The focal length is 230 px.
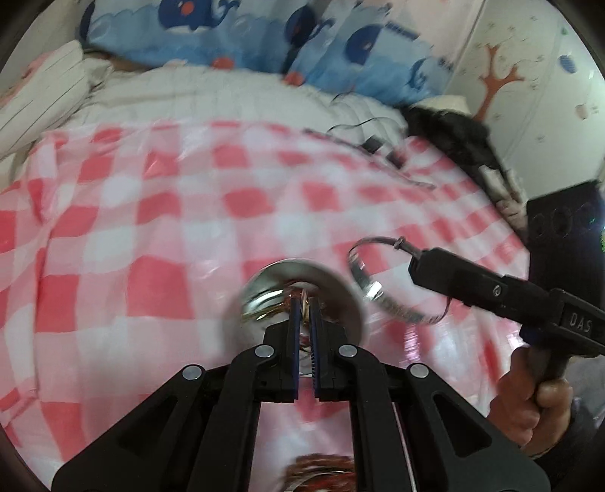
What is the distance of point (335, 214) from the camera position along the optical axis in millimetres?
317

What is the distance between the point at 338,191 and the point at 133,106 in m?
0.528

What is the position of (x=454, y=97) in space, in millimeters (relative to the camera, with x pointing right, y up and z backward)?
(733, 715, -759)

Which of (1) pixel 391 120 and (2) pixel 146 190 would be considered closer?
(2) pixel 146 190

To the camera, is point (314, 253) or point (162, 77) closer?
point (314, 253)

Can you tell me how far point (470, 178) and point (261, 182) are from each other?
64.9 cm

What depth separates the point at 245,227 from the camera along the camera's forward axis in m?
0.252

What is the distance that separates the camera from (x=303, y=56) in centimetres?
60.8

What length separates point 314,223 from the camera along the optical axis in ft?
0.959

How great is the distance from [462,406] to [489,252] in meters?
0.528

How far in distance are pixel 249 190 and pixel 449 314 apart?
309 millimetres

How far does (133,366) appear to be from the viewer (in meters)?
0.107

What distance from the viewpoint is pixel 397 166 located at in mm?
596

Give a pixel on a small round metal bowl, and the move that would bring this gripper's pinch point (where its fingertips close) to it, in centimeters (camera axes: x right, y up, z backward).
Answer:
[340,295], offset (3.5, -0.7, -6.5)

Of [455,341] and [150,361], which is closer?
[150,361]

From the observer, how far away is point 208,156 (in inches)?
12.57

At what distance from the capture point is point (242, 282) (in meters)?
0.214

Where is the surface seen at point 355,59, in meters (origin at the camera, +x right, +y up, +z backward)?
(0.202, 0.695, -0.641)

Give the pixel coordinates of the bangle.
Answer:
(365, 282)
